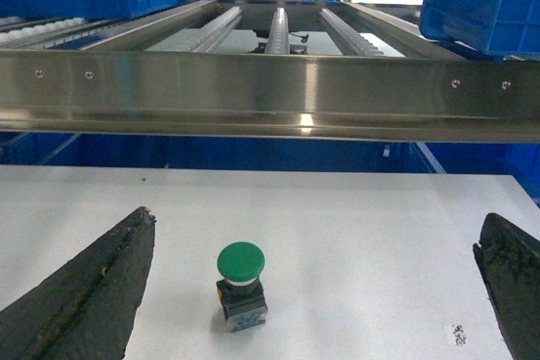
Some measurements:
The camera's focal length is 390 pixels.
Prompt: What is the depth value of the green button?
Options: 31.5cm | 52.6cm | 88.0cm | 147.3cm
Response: 31.5cm

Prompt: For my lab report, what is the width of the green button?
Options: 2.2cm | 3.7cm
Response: 3.7cm

